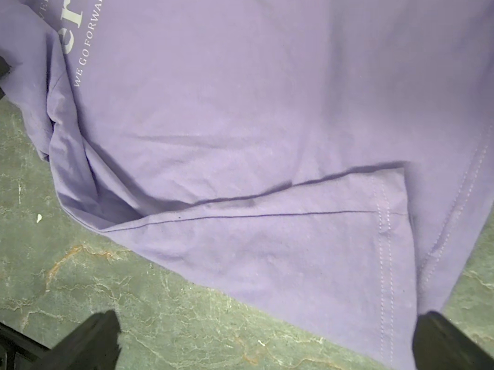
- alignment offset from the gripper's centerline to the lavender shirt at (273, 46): 0.4 centimetres to the right, 4.6 centimetres up
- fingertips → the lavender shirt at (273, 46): 20.5 centimetres
